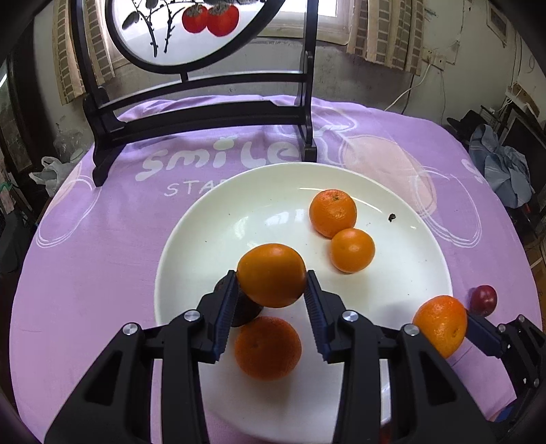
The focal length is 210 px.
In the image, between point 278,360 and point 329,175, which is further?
point 329,175

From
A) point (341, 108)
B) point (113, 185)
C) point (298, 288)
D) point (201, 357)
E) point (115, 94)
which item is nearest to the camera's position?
point (201, 357)

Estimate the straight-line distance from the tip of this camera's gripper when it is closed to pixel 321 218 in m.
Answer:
0.08

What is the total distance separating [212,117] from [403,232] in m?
0.30

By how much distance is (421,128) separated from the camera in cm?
34.3

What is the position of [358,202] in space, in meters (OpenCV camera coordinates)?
(0.097, -0.025, 0.216)

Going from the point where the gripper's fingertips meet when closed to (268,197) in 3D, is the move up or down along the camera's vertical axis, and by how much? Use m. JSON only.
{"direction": "up", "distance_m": 0.063}

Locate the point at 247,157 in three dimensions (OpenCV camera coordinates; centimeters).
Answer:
(-2.9, -9.0, 26.9)

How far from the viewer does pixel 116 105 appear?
225 mm

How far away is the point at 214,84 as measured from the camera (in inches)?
9.14

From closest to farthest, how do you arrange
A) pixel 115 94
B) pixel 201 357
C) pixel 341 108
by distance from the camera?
pixel 201 357
pixel 341 108
pixel 115 94

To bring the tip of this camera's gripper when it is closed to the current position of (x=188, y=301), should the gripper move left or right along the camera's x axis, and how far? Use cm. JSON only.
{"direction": "left", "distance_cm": 6.5}

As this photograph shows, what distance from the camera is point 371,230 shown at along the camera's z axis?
203mm

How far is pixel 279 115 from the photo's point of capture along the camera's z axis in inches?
10.89

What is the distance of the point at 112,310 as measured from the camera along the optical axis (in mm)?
148

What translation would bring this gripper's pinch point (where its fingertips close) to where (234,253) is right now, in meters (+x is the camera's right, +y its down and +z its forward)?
(-0.032, -0.009, 0.056)

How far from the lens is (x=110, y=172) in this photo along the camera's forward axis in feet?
0.90

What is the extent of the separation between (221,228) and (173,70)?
0.23 meters

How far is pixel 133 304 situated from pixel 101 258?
7.5 centimetres

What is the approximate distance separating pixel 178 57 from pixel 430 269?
38.5 cm

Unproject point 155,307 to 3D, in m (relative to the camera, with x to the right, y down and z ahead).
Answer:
(-0.081, 0.059, 0.125)

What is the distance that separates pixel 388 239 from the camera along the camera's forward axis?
0.640 feet

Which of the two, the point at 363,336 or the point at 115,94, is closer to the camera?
the point at 363,336

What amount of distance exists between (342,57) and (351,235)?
891 mm

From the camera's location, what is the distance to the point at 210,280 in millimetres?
170

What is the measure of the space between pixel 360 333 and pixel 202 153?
28.7 centimetres

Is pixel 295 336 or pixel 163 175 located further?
pixel 163 175
